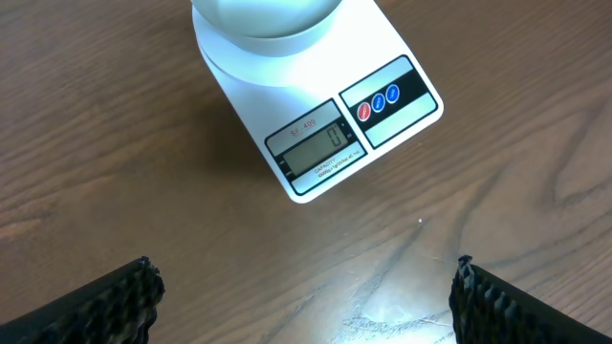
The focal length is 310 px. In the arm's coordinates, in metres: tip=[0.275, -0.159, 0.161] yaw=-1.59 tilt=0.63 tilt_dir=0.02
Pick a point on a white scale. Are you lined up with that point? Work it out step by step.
White scale: pixel (332, 101)
Where the gripper would land if lowered vertically: (311, 247)
Error right in the picture ≈ 0.017 m
Error up in the picture ≈ 0.119 m
Picture right, in the arm's axes = (cos(yaw), sin(yaw)) = (cos(-1.59), sin(-1.59)) = (-0.019, -1.000)
Picture up, in the arm's axes = (-sin(yaw), cos(yaw)) = (1.000, -0.019)
Move = error right × picture right + error up × picture up = 0.017 × (-0.019, -1.000) + 0.119 × (1.000, -0.019) = (0.119, -0.019) m
Goal = tip + move = (0.275, -0.159) + (0.119, -0.019) = (0.394, -0.178) m
Distance to move = √(0.119² + (-0.019)²) = 0.121 m
Lined up (within 0.02 m)? 0.121 ≥ 0.02, so no
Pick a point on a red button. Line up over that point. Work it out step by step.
Red button: pixel (364, 110)
Where the gripper would land if lowered vertically: (311, 247)
Error right in the picture ≈ 0.044 m
Error up in the picture ≈ 0.113 m
Picture right, in the arm's axes = (cos(yaw), sin(yaw)) = (cos(-1.59), sin(-1.59)) = (-0.019, -1.000)
Picture up, in the arm's axes = (-sin(yaw), cos(yaw)) = (1.000, -0.019)
Move = error right × picture right + error up × picture up = 0.044 × (-0.019, -1.000) + 0.113 × (1.000, -0.019) = (0.112, -0.046) m
Goal = tip + move = (0.275, -0.159) + (0.112, -0.046) = (0.387, -0.205) m
Distance to move = √(0.112² + (-0.046)²) = 0.121 m
Already lined up (within 0.02 m)? 0.121 ≥ 0.02, so no
